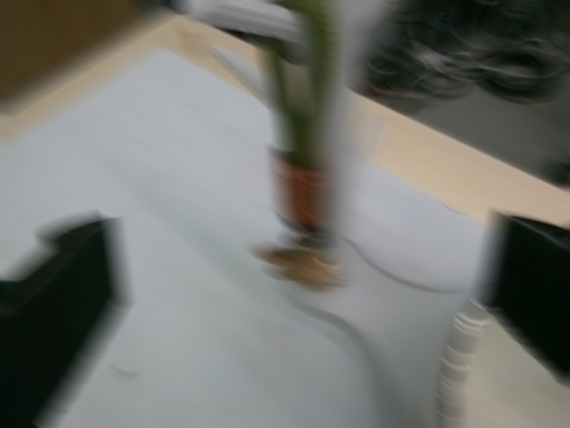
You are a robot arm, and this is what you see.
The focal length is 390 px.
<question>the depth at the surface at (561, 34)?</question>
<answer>roughly 138.3 centimetres</answer>
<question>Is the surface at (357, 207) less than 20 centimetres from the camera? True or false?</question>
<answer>false</answer>
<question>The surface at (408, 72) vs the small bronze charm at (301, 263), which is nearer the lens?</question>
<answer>the small bronze charm at (301, 263)</answer>
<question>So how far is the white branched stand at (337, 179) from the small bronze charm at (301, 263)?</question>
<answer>roughly 6.6 centimetres</answer>
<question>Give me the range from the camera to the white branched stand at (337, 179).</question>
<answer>roughly 16.7 centimetres</answer>
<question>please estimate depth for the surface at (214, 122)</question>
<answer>roughly 37.9 centimetres</answer>
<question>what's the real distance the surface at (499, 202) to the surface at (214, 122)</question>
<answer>roughly 26.0 centimetres</answer>
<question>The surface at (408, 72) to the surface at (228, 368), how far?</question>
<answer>roughly 132.7 centimetres</answer>
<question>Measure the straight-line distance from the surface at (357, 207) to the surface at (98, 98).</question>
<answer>roughly 31.5 centimetres</answer>
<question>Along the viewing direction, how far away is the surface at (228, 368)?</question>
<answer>roughly 24.6 centimetres</answer>
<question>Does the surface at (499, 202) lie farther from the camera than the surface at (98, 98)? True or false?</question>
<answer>false</answer>
